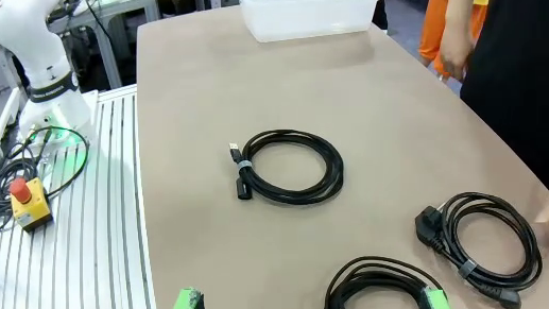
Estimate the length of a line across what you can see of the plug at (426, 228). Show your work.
Actual size ≈ 3.3 cm
Opposite edges: (415, 229), (441, 228)
Size in the image = √((441 − 415)² + (229 − 228)²) = 26 px
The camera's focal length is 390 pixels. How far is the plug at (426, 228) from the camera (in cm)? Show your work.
Distance from the camera = focal length × actual size / size in the image = 390 × 3.3 / 26 = 49.5 cm
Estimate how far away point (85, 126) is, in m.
0.854
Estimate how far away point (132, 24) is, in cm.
241.0
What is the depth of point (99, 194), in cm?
71.8
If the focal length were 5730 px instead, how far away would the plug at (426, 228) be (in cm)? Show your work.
Distance from the camera = focal length × actual size / size in the image = 5730 × 3.3 / 26 = 727.3 cm
